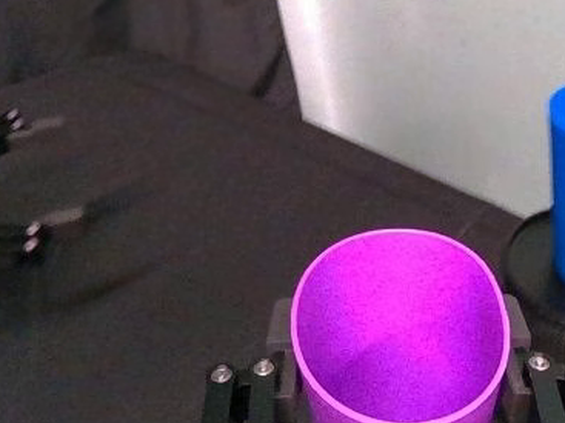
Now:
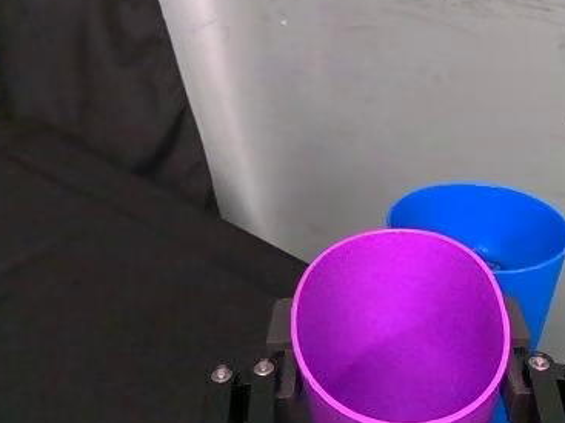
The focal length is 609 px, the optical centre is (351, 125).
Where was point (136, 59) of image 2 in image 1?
out of view
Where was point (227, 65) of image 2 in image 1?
[320, 10]
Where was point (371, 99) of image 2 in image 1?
[466, 41]
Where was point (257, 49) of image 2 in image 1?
out of view
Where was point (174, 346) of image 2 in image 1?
[313, 233]
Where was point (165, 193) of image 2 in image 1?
[284, 113]
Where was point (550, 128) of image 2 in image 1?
out of view
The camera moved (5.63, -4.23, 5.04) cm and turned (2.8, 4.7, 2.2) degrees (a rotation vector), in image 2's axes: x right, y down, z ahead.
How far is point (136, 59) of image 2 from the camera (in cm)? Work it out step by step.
In image 1: out of view, so can't triangulate
Estimated depth ≈ 83.0 cm
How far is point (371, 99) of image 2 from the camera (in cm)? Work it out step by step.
In image 1: (466, 41)
Lens distortion: small
With the camera's turn undone = (466, 41) rotated by (-2.8, -4.7, -2.2) degrees = (412, 69)
Parallax in x = 412 - 371 = 41 px
Pixels from centre = 412 - 351 = 61 px
Depth = (focal length * move right - pixels from centre * move ahead) / parallax = (609 * 5.63 - 61 * 5.04) / 41 = (3428.67 - 307.44) / 41 = 3121.23 / 41 = 76.1 cm
